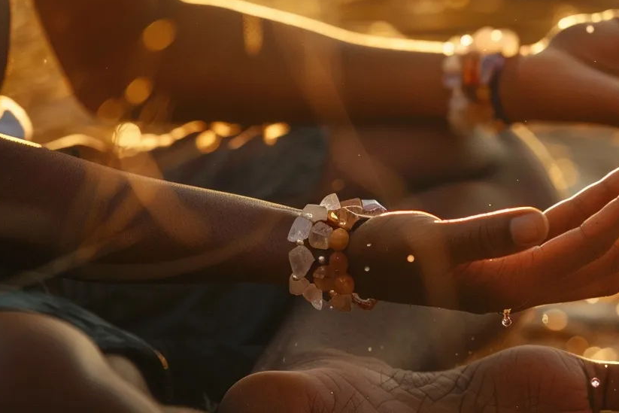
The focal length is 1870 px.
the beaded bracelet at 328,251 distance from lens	103.0cm
